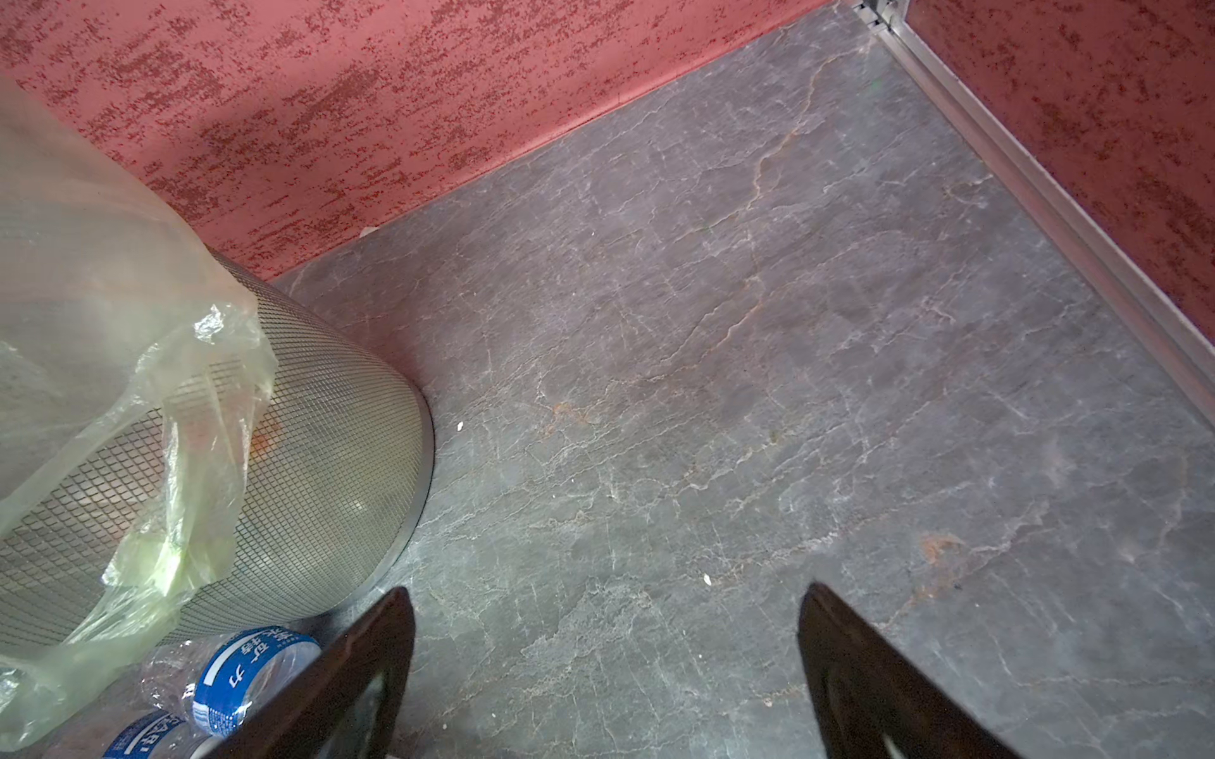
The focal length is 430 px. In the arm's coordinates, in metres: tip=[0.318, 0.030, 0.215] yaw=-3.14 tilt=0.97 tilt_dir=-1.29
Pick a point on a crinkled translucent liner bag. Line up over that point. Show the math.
Crinkled translucent liner bag: at (131, 329)
Going straight down, the gripper lands at: (714, 596)
Error right in the picture ≈ -0.179 m
Error up in the picture ≈ 0.088 m
Picture right, in the arm's axes = (cos(yaw), sin(yaw)) = (cos(-3.14), sin(-3.14)) = (-1.000, -0.002)
Picture up, in the arm's axes = (-sin(yaw), cos(yaw)) = (0.002, -1.000)
Move = error right × picture right + error up × picture up = -0.179 × (-1.000, -0.002) + 0.088 × (0.002, -1.000) = (0.179, -0.088) m
New position = tip + move = (0.318, 0.030) + (0.179, -0.088) = (0.497, -0.058) m
Distance to move = √(0.179² + (-0.088)²) = 0.199 m
Lined up already (within 0.02 m)? 0.199 ≥ 0.02, so no
